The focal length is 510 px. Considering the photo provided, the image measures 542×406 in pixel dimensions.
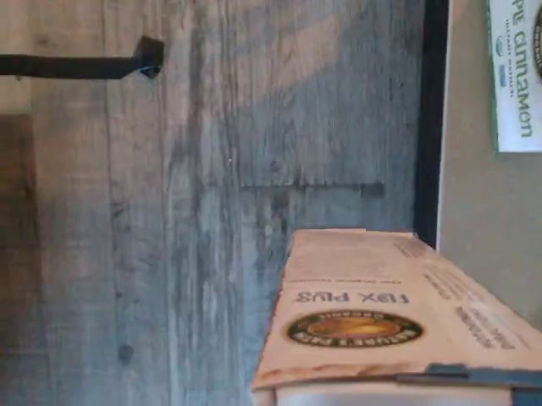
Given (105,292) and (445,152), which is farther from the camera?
(105,292)

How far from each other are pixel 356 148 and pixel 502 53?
0.14 metres

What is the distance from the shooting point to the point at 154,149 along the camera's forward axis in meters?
0.46

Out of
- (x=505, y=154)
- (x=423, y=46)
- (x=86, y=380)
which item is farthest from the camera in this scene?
(x=86, y=380)

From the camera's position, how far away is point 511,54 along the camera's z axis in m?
0.34

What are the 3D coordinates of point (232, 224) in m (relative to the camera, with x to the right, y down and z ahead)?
(-0.042, 0.011, 0.463)

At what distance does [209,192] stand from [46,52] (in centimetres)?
18.6

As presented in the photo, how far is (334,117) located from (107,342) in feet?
0.96

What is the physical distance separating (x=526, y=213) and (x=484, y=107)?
0.09 metres

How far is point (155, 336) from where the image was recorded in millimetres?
474

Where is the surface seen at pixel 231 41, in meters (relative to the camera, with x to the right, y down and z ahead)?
(-0.041, -0.149, 0.448)

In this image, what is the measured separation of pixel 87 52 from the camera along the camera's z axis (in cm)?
44.9

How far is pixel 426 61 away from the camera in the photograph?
1.428 ft

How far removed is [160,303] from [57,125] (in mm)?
183

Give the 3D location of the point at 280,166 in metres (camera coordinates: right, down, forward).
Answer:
(0.002, -0.042, 0.459)

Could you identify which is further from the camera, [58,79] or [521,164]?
[58,79]

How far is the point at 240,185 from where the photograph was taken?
46.0 centimetres

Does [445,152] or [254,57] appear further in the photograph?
[254,57]

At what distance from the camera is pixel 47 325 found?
1.548 ft

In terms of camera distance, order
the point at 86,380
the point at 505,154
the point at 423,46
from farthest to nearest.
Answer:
1. the point at 86,380
2. the point at 423,46
3. the point at 505,154

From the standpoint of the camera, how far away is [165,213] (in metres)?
0.46

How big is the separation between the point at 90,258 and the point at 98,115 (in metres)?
0.13

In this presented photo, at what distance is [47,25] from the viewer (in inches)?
17.59
